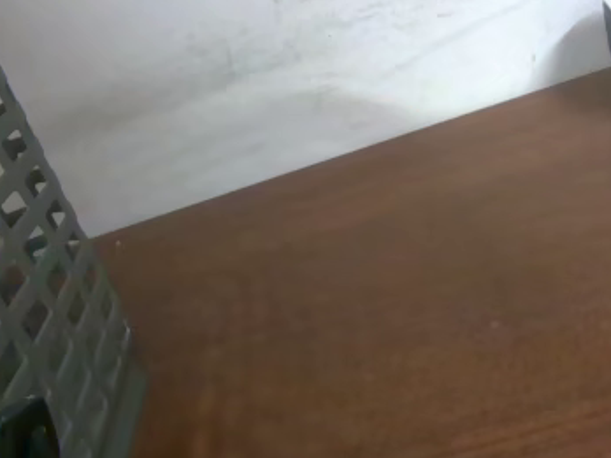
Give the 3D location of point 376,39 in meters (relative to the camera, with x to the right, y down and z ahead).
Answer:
(0.072, -0.191, 0.569)

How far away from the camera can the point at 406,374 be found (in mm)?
329

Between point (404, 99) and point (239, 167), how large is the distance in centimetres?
20.0

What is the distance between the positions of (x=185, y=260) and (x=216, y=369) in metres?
0.183

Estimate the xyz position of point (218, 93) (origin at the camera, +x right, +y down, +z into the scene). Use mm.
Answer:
(-91, -144, 612)

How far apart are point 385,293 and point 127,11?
392 millimetres

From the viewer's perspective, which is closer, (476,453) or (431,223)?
(476,453)

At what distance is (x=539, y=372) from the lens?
29.2cm

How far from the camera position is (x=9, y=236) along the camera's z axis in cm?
29.6

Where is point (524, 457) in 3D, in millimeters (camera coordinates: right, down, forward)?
(101, 106, 258)

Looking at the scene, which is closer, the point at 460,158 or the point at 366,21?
the point at 460,158

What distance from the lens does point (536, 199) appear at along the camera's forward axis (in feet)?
1.382

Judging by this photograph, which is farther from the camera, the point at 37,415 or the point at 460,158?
the point at 460,158

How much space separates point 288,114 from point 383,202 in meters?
0.174

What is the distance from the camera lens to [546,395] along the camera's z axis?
0.279 metres

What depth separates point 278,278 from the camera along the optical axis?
0.469 meters

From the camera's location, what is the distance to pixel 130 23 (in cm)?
58.0

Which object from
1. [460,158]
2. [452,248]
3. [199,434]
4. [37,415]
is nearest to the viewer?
[37,415]

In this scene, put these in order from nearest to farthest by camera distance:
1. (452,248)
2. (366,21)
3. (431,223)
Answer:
(452,248), (431,223), (366,21)

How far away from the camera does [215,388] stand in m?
0.387

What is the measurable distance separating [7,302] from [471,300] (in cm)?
26.2

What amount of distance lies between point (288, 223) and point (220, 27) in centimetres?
21.2

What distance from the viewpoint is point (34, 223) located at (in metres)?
0.319
